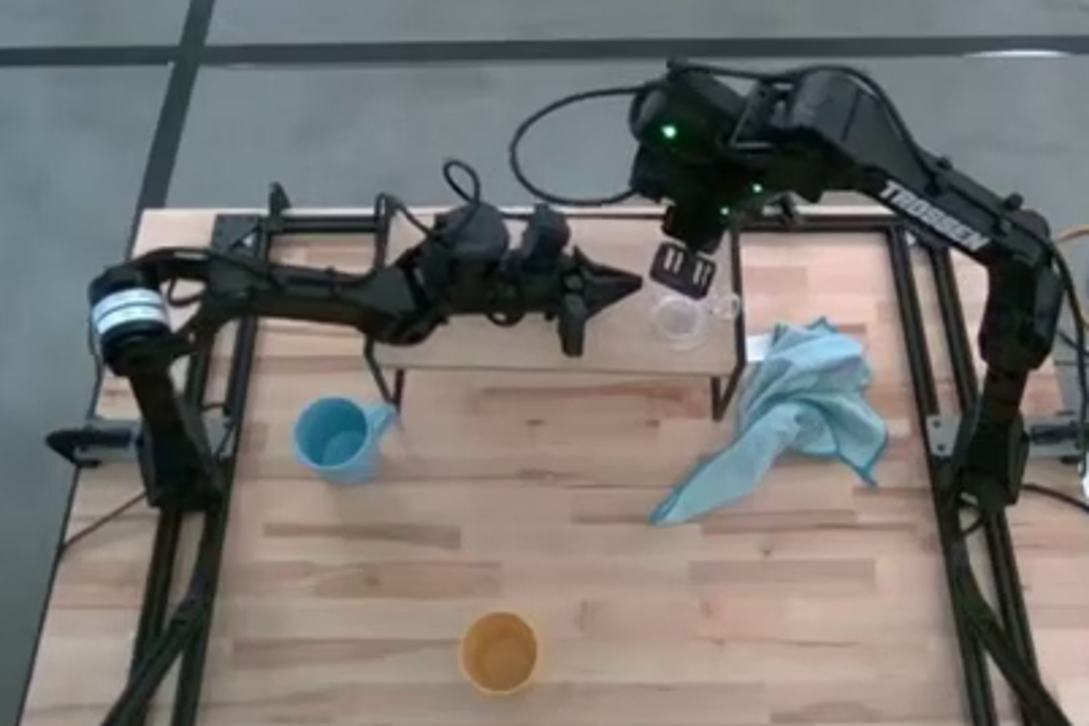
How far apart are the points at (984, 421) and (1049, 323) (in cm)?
19.1
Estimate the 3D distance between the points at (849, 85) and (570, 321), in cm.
32.6
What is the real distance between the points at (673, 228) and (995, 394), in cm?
34.0
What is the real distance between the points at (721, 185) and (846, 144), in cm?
13.0
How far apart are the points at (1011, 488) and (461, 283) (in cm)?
63.2
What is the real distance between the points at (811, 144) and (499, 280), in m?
0.361
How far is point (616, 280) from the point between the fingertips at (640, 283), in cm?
3.3
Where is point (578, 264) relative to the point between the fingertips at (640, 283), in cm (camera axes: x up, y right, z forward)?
1.9, -6.7, -1.5
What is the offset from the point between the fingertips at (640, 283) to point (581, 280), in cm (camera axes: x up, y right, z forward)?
0.0, -6.5, -4.2
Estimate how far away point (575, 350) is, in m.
0.844
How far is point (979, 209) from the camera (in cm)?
63.6
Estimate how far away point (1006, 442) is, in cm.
87.2
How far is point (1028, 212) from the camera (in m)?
0.650
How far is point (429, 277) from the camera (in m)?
0.843
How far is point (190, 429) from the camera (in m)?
0.914
